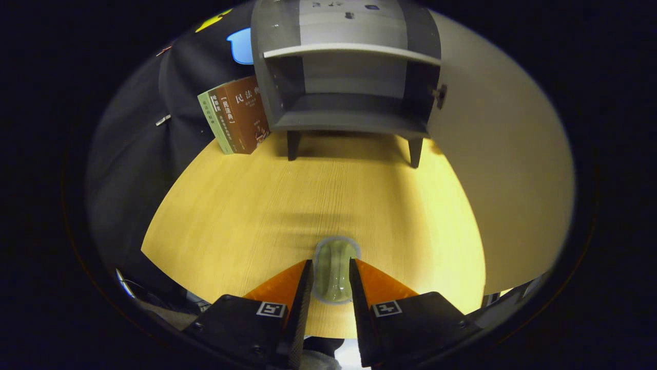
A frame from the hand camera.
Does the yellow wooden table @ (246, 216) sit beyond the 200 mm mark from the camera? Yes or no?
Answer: Yes
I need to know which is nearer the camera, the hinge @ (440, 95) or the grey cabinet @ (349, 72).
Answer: The hinge
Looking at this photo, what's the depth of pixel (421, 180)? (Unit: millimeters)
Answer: About 352 mm
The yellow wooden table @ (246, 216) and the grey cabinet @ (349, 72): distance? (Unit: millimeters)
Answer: About 526 mm
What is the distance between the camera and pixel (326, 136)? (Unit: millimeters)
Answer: About 469 mm
